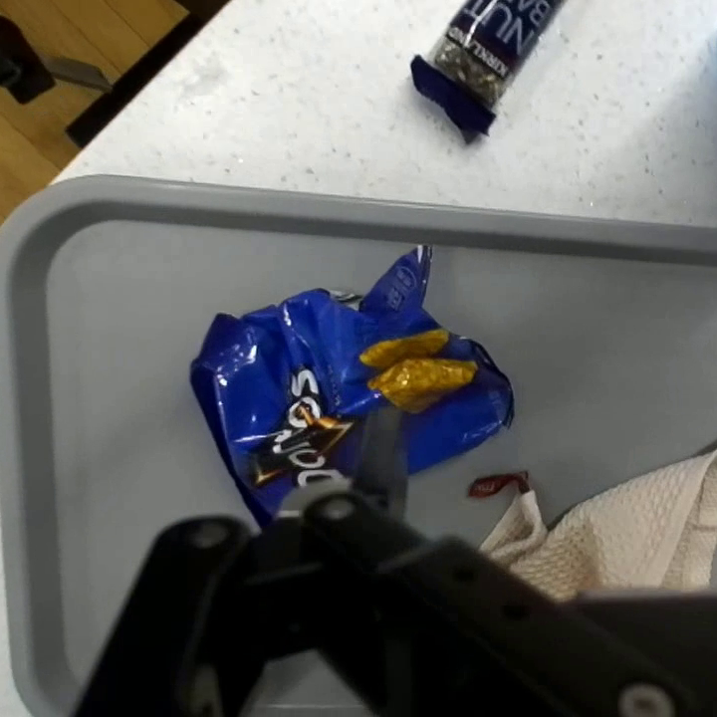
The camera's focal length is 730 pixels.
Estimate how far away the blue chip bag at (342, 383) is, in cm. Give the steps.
Physical size ≈ 11.5 cm
Endpoints: (211, 430), (471, 339)
Size in pixels = √((471 - 211)² + (430 - 339)²) = 275 px
Depth = focal length × physical size / size in pixels = 730 × 11.5 / 275 = 30.5 cm
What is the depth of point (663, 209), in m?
0.359
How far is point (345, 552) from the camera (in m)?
0.105
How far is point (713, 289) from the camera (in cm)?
36.9
